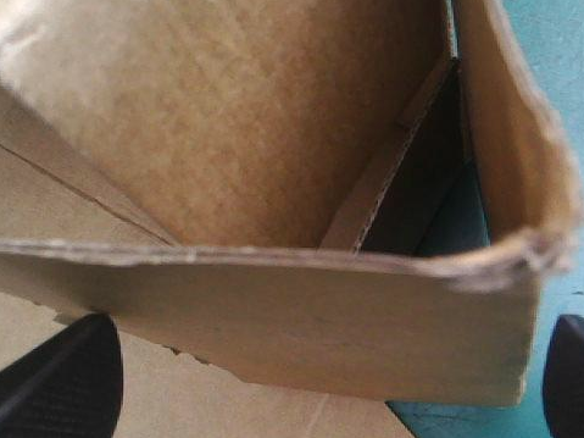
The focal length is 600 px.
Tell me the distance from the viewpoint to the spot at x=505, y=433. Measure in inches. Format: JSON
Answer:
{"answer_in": 9}
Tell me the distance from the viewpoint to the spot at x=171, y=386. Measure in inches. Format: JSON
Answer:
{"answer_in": 10}
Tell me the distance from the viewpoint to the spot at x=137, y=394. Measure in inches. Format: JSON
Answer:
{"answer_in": 11}
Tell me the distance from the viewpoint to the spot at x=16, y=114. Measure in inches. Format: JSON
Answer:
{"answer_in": 13}
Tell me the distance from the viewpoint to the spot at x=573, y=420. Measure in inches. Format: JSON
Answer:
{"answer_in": 4}
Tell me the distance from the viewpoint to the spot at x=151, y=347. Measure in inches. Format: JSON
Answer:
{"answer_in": 11}
